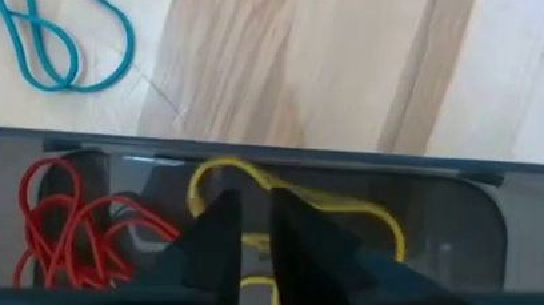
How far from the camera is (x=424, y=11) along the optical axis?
0.525 ft

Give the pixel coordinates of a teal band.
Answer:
(50, 16)

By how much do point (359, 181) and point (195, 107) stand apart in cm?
6.7

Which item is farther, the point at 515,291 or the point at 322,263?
the point at 515,291

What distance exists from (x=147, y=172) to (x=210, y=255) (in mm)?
102

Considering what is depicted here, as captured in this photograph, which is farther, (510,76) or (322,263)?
(510,76)

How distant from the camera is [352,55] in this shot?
161mm

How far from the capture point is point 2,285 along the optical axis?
168 millimetres

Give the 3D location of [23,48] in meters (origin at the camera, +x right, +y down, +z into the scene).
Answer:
(-0.101, -0.042, 0.162)

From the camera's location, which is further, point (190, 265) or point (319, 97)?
point (319, 97)

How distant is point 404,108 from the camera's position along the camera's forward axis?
16.2 centimetres

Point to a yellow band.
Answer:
[243, 176]

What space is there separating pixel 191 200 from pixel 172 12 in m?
0.073

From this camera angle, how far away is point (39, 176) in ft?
0.540

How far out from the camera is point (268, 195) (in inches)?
6.46

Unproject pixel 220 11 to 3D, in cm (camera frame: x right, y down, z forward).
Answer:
(-2.0, -5.4, 16.1)

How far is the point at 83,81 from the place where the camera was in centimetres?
16.3

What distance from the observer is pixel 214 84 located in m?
0.163

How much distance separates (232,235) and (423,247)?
107mm
